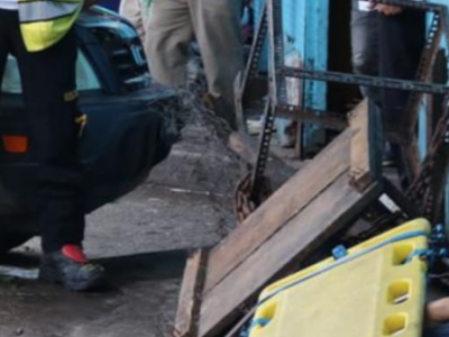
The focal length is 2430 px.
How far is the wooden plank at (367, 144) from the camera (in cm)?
713.3
